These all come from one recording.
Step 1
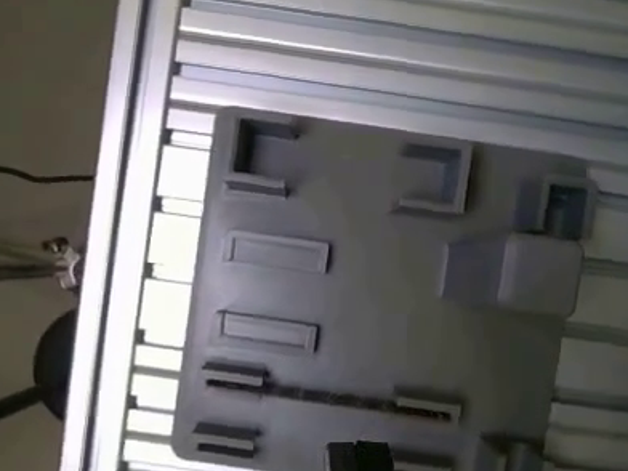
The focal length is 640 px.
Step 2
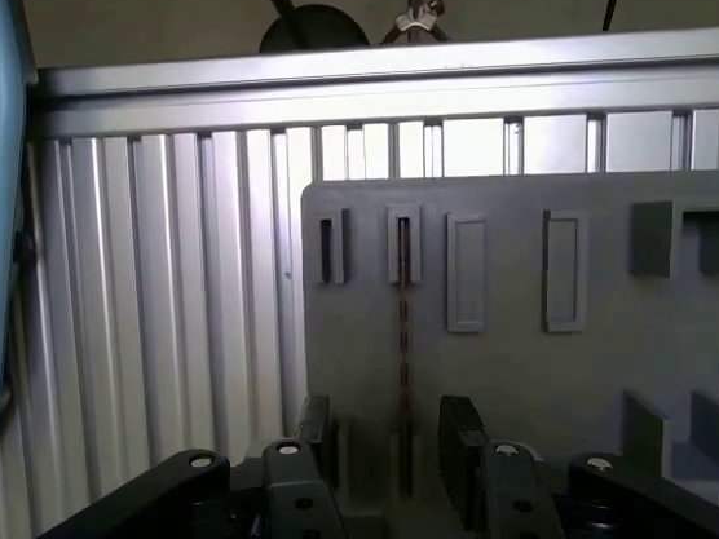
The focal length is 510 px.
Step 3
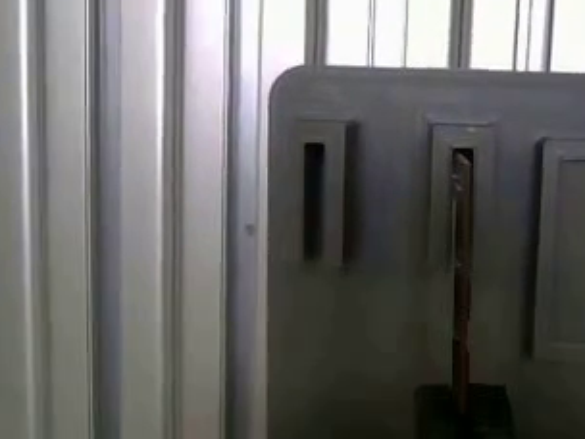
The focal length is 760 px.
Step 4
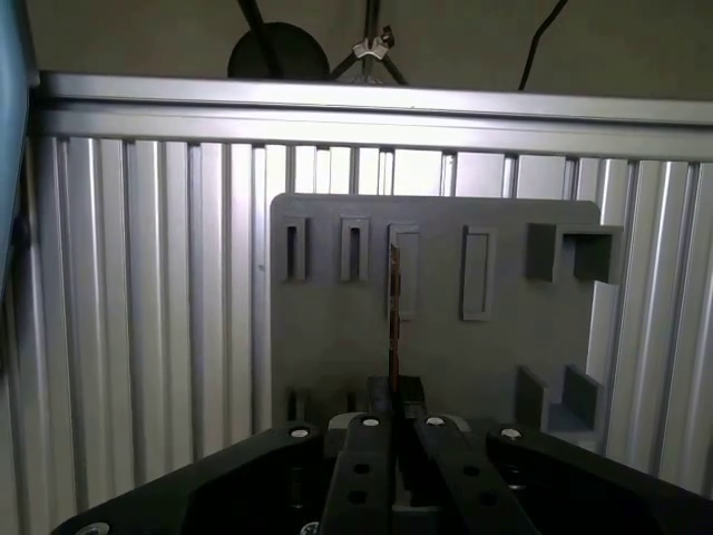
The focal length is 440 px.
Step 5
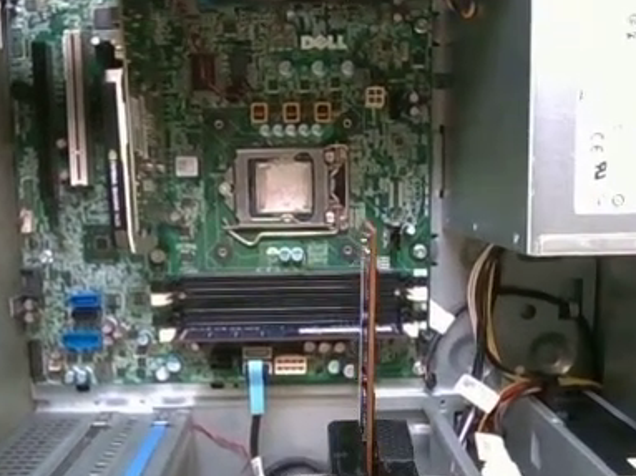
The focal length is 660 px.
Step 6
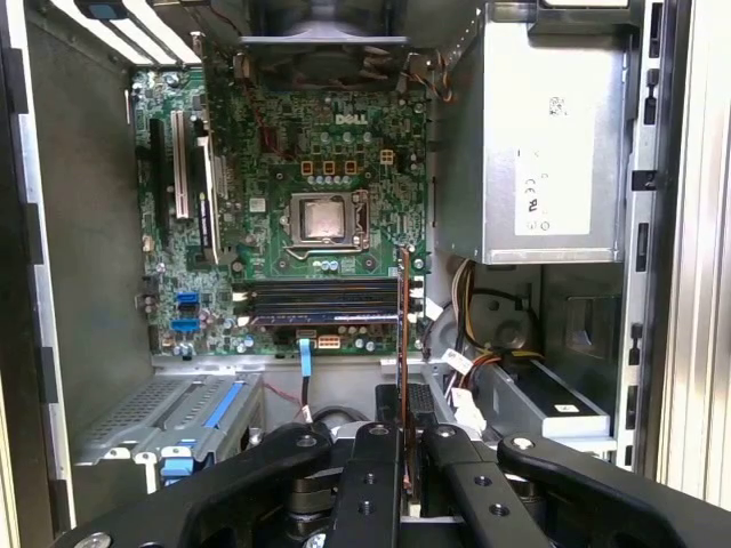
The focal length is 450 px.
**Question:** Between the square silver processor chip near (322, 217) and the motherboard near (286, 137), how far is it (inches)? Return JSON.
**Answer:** {"result_in": 2.9}

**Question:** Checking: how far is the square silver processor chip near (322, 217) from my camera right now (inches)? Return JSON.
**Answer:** {"result_in": 15.1}

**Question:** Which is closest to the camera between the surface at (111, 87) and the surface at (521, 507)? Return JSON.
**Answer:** {"result": "surface at (521, 507)"}

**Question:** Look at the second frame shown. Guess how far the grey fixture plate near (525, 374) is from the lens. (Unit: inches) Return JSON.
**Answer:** {"result_in": 10.1}

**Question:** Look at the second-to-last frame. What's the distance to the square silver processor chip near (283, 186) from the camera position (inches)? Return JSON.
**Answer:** {"result_in": 15.3}

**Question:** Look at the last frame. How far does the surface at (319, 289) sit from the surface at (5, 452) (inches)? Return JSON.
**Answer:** {"result_in": 9.1}

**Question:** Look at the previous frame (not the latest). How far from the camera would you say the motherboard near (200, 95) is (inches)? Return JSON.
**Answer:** {"result_in": 15.3}

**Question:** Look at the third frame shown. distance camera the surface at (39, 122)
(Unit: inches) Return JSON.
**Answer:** {"result_in": 8.9}

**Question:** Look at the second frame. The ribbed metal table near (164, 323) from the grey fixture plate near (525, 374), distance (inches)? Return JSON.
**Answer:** {"result_in": 7.6}

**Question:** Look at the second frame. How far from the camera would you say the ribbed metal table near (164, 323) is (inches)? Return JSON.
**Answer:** {"result_in": 11.0}

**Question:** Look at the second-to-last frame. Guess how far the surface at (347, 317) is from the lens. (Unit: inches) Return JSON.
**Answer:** {"result_in": 15.3}

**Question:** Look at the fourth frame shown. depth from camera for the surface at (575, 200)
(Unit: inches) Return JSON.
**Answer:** {"result_in": 11.0}

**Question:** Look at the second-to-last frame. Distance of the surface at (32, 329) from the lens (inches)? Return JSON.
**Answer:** {"result_in": 15.5}

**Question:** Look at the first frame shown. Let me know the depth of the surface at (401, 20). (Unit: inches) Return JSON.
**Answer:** {"result_in": 14.9}

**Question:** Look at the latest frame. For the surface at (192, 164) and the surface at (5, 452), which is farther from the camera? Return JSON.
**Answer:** {"result": "surface at (192, 164)"}

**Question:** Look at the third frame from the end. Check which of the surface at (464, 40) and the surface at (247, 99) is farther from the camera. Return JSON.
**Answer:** {"result": "surface at (464, 40)"}

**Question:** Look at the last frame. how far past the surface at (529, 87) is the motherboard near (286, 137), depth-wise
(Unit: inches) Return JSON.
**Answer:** {"result_in": 5.5}

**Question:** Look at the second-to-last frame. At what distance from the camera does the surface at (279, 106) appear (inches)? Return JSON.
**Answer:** {"result_in": 15.3}

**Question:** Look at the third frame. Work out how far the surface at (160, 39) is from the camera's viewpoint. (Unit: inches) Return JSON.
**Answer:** {"result_in": 8.5}

